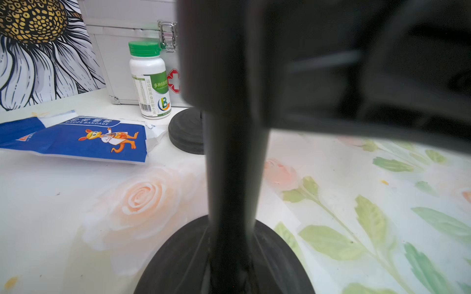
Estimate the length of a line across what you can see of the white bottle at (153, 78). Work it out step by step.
Physical span ≈ 5.0 cm
Edge pixels: (133, 82), (166, 76)
Span in pixels = √((166 - 133)² + (82 - 76)²) = 34 px
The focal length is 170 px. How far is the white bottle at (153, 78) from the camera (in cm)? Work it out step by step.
Distance = focal length · physical span / span in pixels = 170 · 5.0 / 34 = 25.0 cm
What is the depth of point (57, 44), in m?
0.336
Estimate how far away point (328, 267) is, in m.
0.129
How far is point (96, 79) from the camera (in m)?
0.417
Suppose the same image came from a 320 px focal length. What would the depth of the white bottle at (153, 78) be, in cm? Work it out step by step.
Distance = focal length · physical span / span in pixels = 320 · 5.0 / 34 = 47.1 cm
